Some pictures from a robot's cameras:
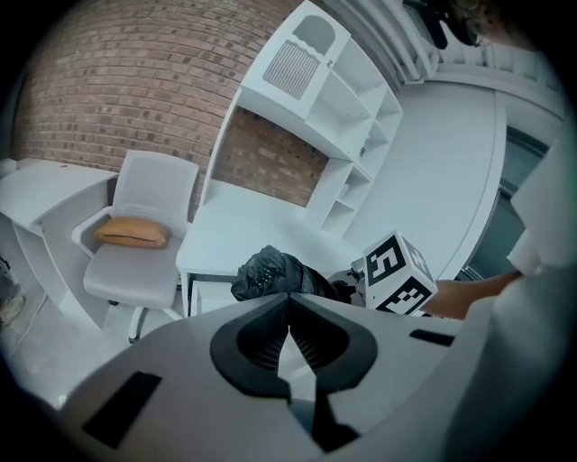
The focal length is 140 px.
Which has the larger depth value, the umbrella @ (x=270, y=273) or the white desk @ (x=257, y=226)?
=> white desk
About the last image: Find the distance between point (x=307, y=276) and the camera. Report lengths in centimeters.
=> 16.1
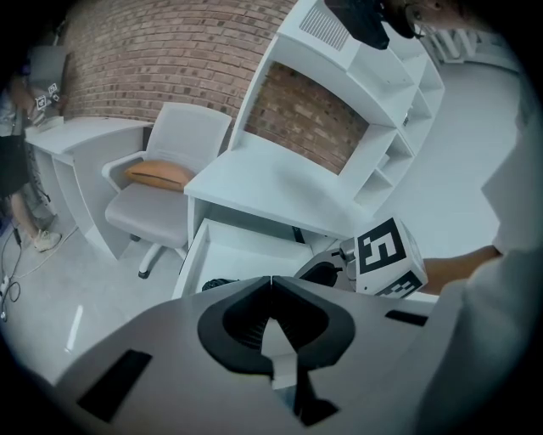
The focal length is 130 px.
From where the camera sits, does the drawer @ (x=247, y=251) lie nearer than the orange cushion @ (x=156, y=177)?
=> Yes.
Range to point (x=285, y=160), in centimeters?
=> 70.1
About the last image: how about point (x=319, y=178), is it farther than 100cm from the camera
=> No.
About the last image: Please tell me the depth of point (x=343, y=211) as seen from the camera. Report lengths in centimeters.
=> 46.7
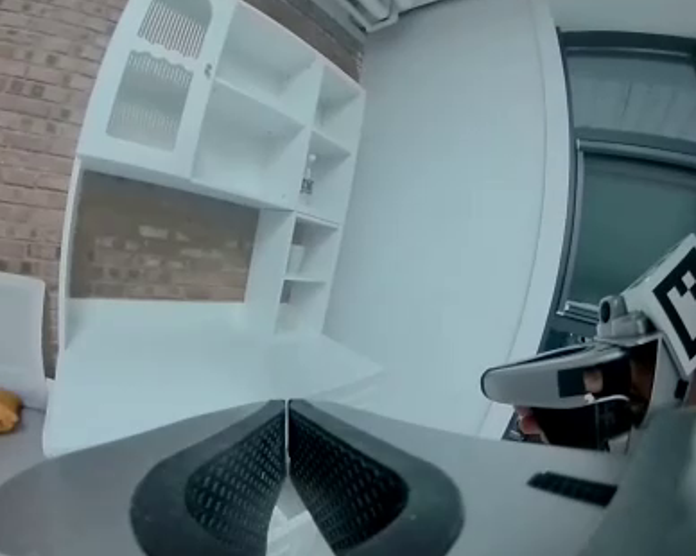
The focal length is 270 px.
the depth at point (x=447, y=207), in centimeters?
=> 121.6
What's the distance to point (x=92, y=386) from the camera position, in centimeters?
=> 38.8
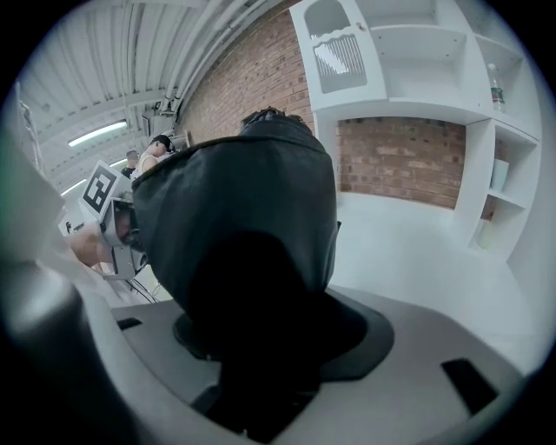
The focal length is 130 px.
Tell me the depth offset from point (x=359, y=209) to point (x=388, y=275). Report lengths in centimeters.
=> -37.7
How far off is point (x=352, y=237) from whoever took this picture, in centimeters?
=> 47.4
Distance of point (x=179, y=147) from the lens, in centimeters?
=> 210.3
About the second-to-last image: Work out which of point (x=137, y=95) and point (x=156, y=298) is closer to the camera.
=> point (x=137, y=95)
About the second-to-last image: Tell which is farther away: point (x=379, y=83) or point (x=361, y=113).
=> point (x=379, y=83)
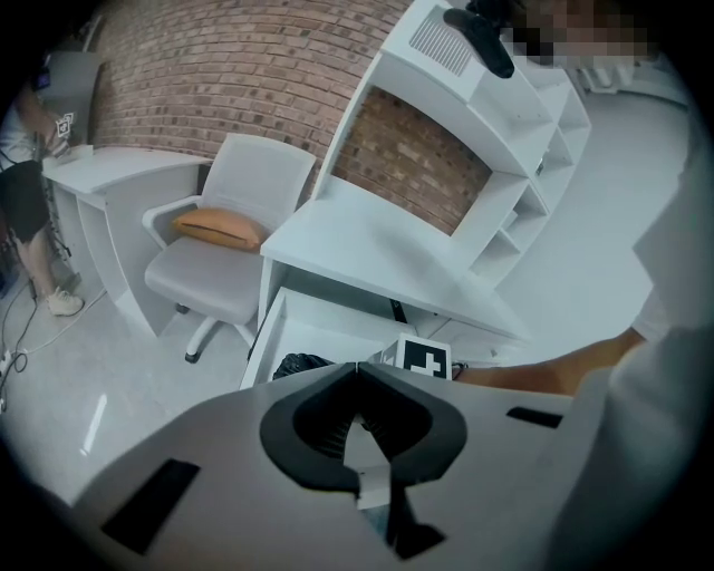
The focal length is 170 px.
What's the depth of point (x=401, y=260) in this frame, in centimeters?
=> 39.3
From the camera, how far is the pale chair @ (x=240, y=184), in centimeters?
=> 59.2
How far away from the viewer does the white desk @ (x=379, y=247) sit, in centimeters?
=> 40.0
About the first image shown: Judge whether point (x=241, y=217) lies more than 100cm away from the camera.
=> No.
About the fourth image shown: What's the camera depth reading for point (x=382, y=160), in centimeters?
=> 59.0
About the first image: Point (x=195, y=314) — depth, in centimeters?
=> 27.0
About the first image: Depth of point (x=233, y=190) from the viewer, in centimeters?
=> 75.1
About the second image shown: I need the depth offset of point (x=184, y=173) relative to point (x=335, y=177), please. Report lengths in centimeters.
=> -25.4
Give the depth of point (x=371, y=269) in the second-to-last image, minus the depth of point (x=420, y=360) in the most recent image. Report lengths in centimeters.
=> 17.4
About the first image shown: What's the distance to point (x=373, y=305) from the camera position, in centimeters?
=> 11.5
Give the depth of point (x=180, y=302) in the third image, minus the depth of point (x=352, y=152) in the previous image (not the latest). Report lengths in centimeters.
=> 21.3
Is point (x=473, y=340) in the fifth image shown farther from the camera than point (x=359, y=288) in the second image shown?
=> Yes.
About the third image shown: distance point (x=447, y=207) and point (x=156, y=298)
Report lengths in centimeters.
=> 129.0
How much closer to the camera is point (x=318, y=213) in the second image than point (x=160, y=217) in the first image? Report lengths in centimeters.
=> 24.2
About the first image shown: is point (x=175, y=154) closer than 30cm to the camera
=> No.
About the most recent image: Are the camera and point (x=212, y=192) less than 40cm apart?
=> No.
